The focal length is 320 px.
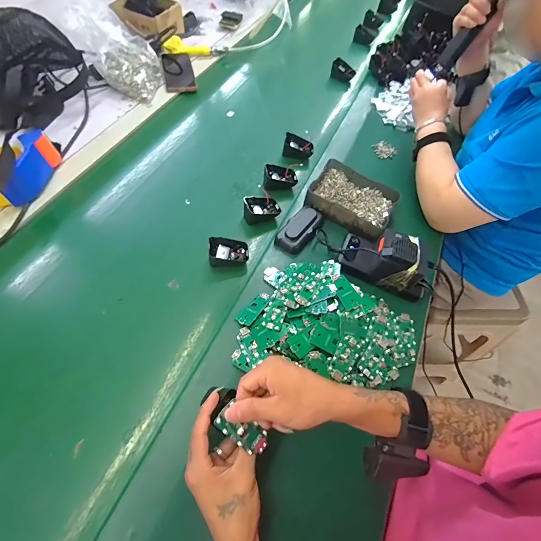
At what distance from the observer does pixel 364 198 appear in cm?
64.5

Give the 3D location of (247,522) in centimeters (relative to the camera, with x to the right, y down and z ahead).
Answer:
(-2.3, 24.8, 31.6)

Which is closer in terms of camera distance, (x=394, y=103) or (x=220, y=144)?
(x=220, y=144)

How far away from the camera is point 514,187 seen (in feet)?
1.70

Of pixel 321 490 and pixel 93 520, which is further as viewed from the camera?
pixel 321 490

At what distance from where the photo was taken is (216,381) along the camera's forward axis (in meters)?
0.46

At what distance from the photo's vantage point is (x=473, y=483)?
1.270ft

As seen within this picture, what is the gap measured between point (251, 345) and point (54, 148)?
54.7 cm

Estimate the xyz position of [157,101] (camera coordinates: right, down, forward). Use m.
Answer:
(-0.275, -0.412, 0.783)

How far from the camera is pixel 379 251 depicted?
0.52 metres

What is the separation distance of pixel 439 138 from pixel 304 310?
443 millimetres

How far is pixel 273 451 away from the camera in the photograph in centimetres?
48.2

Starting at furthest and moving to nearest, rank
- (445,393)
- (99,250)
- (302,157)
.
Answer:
(445,393) → (302,157) → (99,250)

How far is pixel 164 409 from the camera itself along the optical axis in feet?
1.41

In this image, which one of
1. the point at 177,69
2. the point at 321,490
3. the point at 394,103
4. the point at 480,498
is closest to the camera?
the point at 480,498

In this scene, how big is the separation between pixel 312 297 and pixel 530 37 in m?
0.57

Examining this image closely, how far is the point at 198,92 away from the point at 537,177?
77.1 centimetres

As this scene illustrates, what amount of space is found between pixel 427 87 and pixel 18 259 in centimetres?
83.6

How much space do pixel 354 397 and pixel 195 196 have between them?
494 millimetres

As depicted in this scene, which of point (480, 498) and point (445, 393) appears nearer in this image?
point (480, 498)

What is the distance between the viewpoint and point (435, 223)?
644mm

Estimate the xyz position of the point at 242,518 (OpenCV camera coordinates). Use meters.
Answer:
(-0.027, 0.243, 0.315)

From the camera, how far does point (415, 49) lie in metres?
0.97
